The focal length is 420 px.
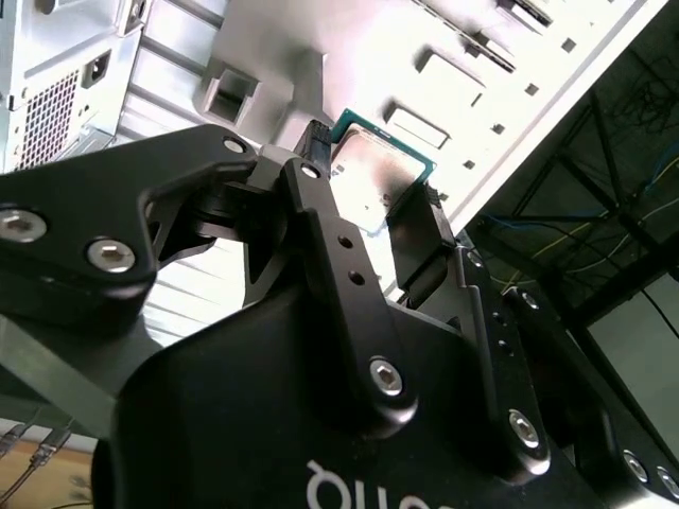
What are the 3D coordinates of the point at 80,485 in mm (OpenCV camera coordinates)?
(-623, 563, 1006)

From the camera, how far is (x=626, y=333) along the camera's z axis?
1.215 m

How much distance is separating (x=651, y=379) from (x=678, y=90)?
81.9 centimetres

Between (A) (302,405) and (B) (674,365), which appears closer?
(A) (302,405)

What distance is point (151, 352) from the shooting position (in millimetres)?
68

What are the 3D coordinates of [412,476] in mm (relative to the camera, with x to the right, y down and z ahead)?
(12, 34, 64)

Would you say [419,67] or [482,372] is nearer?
[482,372]

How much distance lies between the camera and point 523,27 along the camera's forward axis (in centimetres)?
31.3

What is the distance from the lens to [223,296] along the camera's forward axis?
484 millimetres

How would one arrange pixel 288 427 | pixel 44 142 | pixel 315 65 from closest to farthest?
pixel 288 427 < pixel 44 142 < pixel 315 65

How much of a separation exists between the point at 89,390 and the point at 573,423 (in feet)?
0.338

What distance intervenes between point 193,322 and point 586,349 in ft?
4.098

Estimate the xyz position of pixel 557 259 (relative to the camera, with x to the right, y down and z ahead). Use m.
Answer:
(0.811, 0.023, 1.540)

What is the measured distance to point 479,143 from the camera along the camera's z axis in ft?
1.247

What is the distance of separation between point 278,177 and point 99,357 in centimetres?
6.8

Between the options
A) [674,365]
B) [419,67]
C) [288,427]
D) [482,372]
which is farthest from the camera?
[674,365]

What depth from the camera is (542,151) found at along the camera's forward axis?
4.135ft

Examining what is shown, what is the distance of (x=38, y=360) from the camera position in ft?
0.203

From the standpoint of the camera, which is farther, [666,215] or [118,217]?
[666,215]

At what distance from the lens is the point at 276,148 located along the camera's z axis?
13.1 cm

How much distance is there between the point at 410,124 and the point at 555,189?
1190 millimetres

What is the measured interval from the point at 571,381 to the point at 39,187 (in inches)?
4.79

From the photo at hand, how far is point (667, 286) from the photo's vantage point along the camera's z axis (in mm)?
1131
